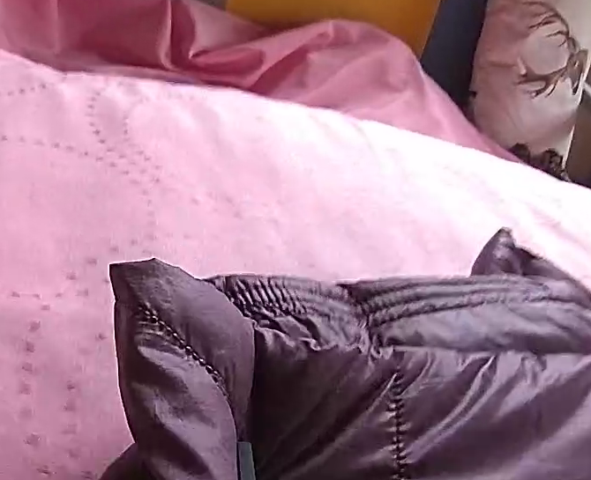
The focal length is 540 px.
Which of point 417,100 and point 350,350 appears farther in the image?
point 417,100

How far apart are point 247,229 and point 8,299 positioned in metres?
0.108

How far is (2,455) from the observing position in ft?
0.429

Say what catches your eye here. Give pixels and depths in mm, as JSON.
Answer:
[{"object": "purple quilted jacket", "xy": [530, 433], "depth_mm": 163}]

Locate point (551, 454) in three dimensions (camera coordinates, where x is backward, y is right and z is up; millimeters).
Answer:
(-160, 89, -68)

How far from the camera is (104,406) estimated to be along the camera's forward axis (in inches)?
6.10

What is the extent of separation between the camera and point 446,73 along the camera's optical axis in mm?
976

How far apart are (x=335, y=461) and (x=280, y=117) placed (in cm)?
23.3

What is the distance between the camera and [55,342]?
0.164m

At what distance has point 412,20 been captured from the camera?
36.23 inches

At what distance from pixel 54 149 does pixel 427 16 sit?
859 millimetres

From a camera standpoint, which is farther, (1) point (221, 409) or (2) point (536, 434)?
(2) point (536, 434)

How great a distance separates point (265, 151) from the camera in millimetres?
293

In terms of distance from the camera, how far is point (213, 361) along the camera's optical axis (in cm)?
11.6

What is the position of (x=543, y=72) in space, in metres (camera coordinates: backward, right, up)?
(-0.914, 0.464, 0.322)

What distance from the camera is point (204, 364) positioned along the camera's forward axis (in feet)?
0.370

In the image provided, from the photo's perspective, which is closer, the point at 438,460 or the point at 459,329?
the point at 438,460

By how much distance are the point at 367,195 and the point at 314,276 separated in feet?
0.278
